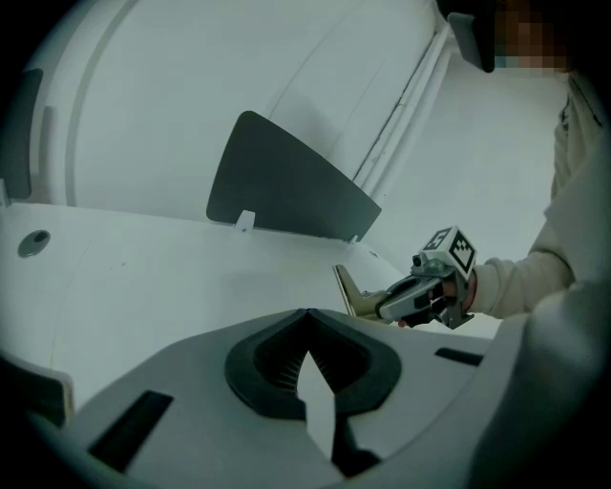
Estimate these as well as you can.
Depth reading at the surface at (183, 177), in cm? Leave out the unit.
27.8
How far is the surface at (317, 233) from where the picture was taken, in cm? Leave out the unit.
56.6
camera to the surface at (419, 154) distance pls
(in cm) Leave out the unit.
69.1
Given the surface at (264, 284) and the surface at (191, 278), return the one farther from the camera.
surface at (264, 284)
